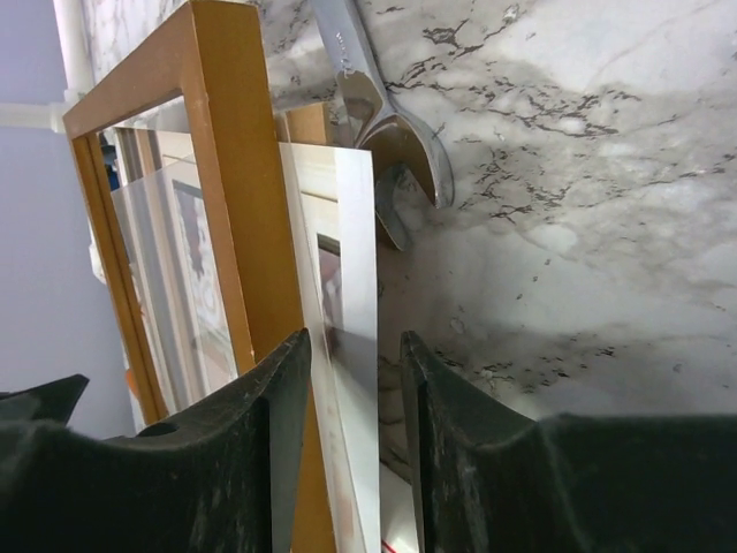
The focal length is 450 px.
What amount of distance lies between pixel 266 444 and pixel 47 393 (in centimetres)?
45.0

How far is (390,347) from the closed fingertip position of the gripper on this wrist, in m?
0.039

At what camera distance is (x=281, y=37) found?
0.684 ft

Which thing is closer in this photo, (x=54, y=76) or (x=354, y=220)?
(x=354, y=220)

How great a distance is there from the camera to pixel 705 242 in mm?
95

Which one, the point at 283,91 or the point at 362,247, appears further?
the point at 283,91

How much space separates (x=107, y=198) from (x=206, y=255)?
9.24 inches

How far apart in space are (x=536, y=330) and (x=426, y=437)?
0.079 metres

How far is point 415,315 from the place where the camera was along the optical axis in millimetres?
170

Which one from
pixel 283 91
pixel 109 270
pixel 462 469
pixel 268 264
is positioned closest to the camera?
pixel 462 469

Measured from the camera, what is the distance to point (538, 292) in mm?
128

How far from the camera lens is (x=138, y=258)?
1.187ft

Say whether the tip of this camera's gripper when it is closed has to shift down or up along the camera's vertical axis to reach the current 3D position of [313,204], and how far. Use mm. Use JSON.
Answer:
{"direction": "up", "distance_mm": 42}

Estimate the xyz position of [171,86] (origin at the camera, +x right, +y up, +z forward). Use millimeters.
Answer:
(-66, 63, 146)

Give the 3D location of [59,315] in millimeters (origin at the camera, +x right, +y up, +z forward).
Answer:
(-490, -55, 699)

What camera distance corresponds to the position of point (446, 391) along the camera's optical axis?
3.59 inches

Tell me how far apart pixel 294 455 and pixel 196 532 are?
0.052 m

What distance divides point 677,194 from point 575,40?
4.4 centimetres

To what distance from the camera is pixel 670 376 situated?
0.342 ft

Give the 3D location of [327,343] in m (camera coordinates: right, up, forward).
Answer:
(-0.015, -0.021, 0.149)

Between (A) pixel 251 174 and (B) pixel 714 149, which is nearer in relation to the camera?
(B) pixel 714 149

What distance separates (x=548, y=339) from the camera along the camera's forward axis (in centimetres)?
12.8

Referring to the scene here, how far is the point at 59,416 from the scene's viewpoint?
0.426 metres

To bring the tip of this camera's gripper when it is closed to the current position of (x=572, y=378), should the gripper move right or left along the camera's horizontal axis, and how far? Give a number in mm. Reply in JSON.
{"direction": "right", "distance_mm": 61}

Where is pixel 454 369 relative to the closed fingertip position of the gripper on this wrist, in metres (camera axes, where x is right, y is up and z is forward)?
(0.035, -0.012, 0.009)

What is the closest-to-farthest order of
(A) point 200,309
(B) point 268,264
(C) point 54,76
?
(B) point 268,264 → (A) point 200,309 → (C) point 54,76

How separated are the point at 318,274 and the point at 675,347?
9.7 centimetres
